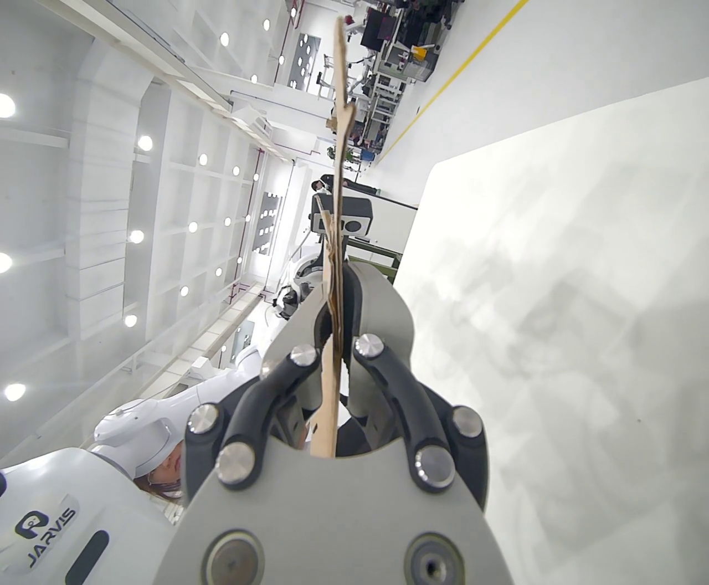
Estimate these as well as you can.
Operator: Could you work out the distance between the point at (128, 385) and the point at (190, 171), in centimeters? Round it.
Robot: 407 cm
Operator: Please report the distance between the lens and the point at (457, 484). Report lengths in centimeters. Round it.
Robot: 5 cm
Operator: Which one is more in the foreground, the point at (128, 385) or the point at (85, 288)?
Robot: the point at (85, 288)
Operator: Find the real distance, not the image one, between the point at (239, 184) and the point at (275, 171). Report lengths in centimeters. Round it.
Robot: 94 cm
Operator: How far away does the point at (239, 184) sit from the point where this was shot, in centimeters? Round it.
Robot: 639 cm
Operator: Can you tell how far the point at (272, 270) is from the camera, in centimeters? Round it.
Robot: 694 cm
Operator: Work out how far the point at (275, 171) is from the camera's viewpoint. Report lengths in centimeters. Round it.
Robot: 661 cm
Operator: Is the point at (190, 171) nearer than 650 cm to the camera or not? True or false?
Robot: true
